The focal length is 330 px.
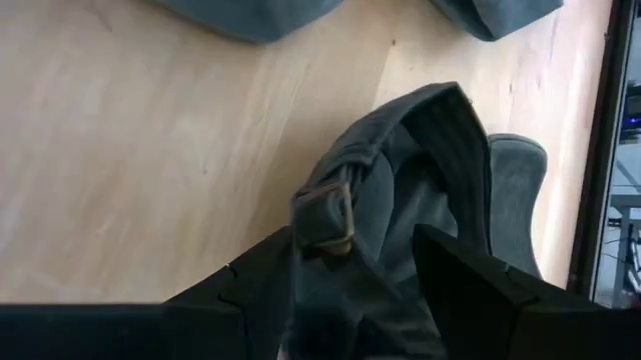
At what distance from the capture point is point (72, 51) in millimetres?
121

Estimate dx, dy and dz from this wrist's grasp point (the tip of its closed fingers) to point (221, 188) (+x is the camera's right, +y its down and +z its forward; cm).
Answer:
(-5.7, -1.6, 4.0)

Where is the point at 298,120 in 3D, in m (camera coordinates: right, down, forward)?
(-0.012, -0.033, 0.172)

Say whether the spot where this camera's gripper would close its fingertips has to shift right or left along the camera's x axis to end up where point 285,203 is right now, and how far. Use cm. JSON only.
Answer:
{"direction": "left", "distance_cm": 2.9}

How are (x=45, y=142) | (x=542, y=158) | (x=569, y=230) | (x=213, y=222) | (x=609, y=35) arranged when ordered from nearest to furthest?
(x=45, y=142)
(x=213, y=222)
(x=542, y=158)
(x=569, y=230)
(x=609, y=35)

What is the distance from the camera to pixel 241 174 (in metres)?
0.155

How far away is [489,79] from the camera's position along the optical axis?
271 mm

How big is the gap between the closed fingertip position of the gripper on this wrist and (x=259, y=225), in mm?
64

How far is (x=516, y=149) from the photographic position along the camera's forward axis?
0.715 feet

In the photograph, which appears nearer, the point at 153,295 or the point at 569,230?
the point at 153,295

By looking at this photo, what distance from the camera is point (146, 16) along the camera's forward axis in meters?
0.134

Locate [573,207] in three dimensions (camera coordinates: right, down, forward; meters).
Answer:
(0.275, 0.027, 0.350)

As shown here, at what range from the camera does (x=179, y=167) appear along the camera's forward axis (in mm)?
140

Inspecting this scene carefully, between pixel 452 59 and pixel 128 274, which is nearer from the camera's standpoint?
pixel 128 274

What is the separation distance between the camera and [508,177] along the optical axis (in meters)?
0.235

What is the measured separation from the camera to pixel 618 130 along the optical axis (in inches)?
14.50

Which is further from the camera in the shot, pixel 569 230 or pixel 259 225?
pixel 569 230

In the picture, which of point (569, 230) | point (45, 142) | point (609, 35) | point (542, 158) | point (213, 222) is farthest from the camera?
point (609, 35)

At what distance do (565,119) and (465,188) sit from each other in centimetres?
24.2

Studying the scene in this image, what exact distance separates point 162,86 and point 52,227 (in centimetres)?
6.8

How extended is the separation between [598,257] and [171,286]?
1.344 feet

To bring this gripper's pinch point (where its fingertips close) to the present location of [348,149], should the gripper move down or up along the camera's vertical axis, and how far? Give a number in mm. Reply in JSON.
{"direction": "up", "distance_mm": 30}

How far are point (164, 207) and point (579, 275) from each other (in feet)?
1.309

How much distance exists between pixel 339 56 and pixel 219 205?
0.356 feet

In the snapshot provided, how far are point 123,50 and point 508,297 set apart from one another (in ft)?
0.507

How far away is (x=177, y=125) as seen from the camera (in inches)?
5.52

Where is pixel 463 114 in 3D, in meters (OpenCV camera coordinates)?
(0.075, -0.036, 0.171)
